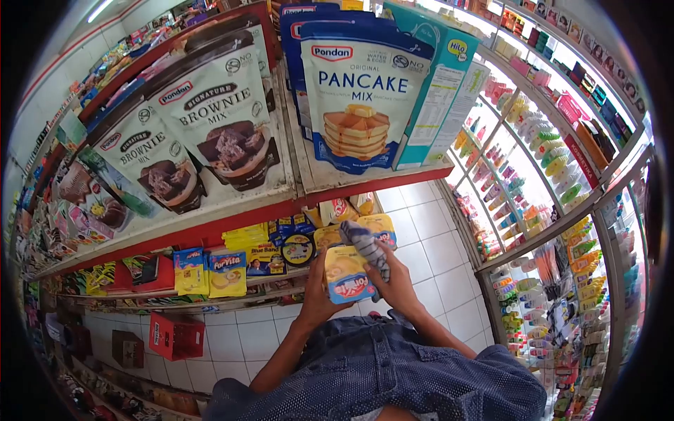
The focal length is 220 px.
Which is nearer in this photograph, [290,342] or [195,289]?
[290,342]

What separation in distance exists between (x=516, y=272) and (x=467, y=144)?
102.4 centimetres

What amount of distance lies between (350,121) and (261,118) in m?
0.100

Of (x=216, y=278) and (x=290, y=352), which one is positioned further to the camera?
(x=216, y=278)

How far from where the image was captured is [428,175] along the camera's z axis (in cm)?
28.4

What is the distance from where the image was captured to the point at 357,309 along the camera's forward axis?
133.4 cm

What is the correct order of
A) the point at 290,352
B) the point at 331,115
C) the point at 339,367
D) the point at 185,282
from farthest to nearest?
the point at 185,282, the point at 290,352, the point at 339,367, the point at 331,115

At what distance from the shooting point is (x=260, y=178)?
0.267 metres

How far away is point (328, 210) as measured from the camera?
545mm

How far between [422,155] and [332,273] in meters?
0.261

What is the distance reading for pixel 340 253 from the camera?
16.53 inches

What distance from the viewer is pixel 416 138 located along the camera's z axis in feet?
0.749

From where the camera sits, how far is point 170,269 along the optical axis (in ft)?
1.818

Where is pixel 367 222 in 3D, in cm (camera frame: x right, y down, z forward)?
(10.2, 3.7, 62.8)

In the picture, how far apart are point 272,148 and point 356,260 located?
0.277 meters

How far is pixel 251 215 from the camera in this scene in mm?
283

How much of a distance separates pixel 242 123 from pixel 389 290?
0.375 meters

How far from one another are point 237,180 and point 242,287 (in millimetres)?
450

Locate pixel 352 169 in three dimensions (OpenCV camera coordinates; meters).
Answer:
(0.026, -0.052, 0.276)

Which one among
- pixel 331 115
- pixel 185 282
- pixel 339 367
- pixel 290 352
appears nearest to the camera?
pixel 331 115

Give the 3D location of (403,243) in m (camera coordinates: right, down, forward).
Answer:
(0.539, 0.255, 1.569)

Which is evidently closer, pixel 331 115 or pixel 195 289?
pixel 331 115

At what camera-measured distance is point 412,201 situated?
5.542ft
